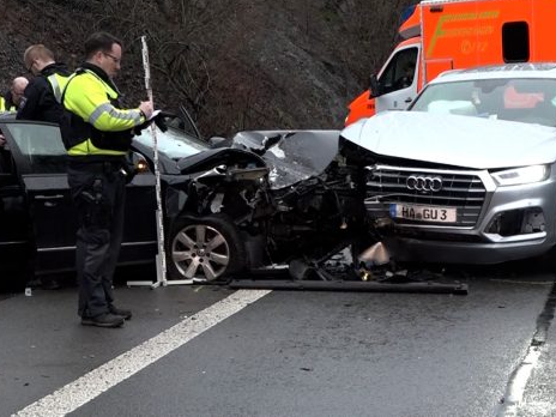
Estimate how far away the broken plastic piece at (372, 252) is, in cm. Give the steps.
Opposite edges: (357, 257), (390, 257)
Actual size ≈ 27.3 cm
Size in pixels = 390 - 357 = 33 px
Focal length ≈ 960 px
Distance from the camera = focal length × actual size / size in pixels = 960 × 27.3 / 33 = 794.2 cm
